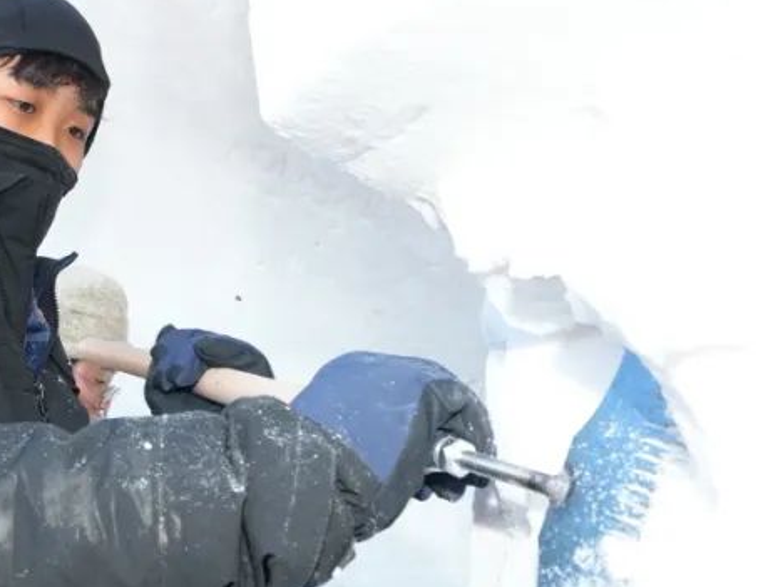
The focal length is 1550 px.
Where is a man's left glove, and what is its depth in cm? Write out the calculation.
Position in the image: (193, 365)
Edge pixels: (144, 385), (255, 347)
Size in the image = sqrt((255 - 144)^2 + (385 - 347)^2) = 117 px
Actual size: about 14.5 cm
Distance from the camera = focal length * actual size / size in the image = 1550 * 14.5 / 117 = 192.1 cm
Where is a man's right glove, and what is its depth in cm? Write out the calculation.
Position in the image: (395, 425)
Edge pixels: (325, 365), (464, 484)
Size in the image = sqrt((464 - 325)^2 + (484 - 365)^2) = 183 px
Actual size: about 16.3 cm
Distance from the camera = focal length * actual size / size in the image = 1550 * 16.3 / 183 = 138.1 cm
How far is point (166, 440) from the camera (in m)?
1.22
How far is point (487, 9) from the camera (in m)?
1.91
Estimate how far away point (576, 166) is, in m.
1.87
